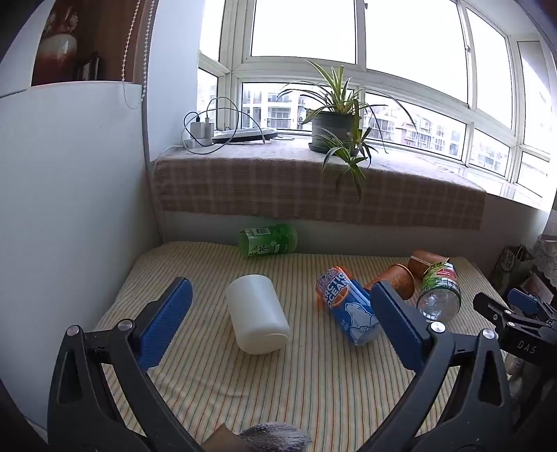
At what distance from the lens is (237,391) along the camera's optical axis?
7.77 inches

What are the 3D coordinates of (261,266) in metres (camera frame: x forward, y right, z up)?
(0.425, -0.036, -0.089)

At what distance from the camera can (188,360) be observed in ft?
0.737

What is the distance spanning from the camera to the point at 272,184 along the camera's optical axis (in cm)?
45.0

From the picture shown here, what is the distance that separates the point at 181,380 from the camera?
19.5cm

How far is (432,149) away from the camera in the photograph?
1074 mm

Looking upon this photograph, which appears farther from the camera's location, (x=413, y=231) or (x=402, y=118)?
(x=402, y=118)

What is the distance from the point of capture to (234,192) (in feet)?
1.516

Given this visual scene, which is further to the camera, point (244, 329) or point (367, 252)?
point (367, 252)

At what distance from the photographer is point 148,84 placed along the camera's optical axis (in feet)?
1.165

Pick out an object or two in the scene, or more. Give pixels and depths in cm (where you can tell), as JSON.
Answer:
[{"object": "white wall", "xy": [70, 208]}, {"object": "white plastic cup", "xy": [257, 315], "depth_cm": 24.1}]

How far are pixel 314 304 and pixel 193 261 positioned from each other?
0.851 feet

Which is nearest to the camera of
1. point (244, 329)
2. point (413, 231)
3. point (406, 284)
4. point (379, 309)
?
point (379, 309)

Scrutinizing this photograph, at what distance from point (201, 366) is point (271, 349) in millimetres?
97

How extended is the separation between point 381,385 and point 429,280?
7.64 inches

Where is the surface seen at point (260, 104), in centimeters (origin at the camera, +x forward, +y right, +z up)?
(105.8, -10.8, 65.4)

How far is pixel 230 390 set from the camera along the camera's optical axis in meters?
0.196

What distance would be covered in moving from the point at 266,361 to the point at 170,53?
71.9cm
